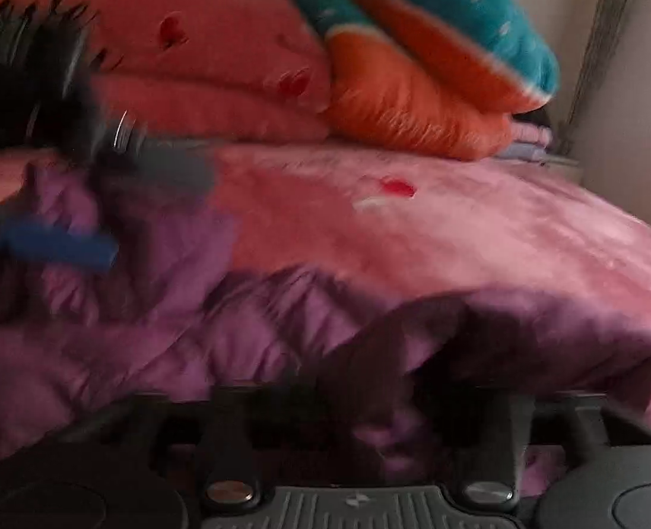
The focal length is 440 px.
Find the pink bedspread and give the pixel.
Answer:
[593, 262]

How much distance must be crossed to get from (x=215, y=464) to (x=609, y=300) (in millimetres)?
615

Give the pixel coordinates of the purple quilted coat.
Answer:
[160,332]

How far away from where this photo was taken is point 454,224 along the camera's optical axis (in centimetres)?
62.9

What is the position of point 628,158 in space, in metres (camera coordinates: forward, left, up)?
(1.737, -1.459, 0.542)

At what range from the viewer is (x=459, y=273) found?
50.1 cm

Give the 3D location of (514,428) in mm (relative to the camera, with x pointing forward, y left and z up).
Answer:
(74, -35, -31)

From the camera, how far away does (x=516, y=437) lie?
0.07 meters

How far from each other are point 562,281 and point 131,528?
603mm

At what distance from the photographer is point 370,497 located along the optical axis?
0.06 m

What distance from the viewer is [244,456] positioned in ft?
0.24

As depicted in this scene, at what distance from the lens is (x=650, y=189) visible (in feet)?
5.47

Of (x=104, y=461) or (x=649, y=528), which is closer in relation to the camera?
(x=649, y=528)

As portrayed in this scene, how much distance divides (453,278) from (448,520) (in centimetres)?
45.1

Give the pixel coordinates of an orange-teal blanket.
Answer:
[433,53]

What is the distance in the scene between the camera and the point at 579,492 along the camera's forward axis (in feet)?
0.17

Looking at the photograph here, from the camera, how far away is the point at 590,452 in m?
0.06
